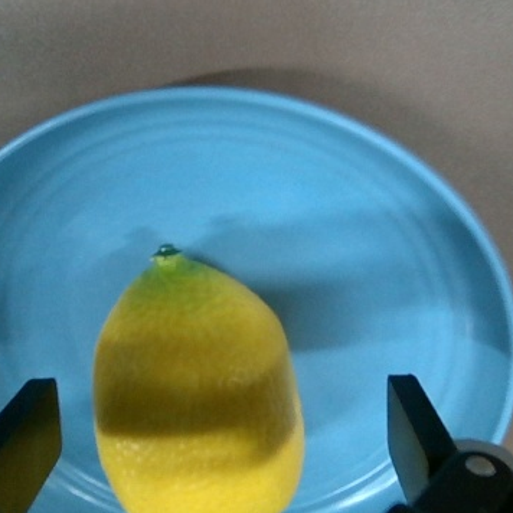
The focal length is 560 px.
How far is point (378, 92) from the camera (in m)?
0.17
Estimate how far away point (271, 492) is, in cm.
15.4
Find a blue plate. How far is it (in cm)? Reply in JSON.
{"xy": [372, 193], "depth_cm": 17.2}
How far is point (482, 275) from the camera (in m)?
0.17
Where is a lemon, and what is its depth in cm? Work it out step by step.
Pixel: (198, 386)
Edges: (92, 386), (297, 386)
Span in pixels = 297 − 92 = 205 px
Physical span ≈ 6.0 cm
Distance from the camera = focal length × physical span ÷ span in pixels = 560 × 6.0 ÷ 205 = 16.4 cm
